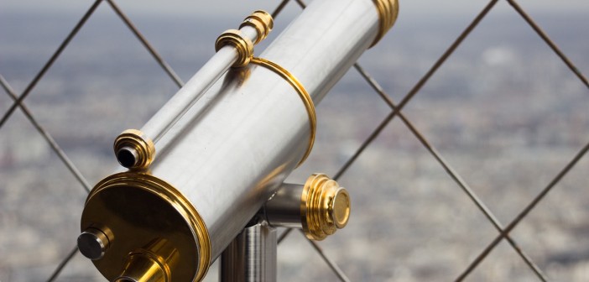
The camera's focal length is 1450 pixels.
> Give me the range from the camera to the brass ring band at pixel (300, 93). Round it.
roughly 172 cm
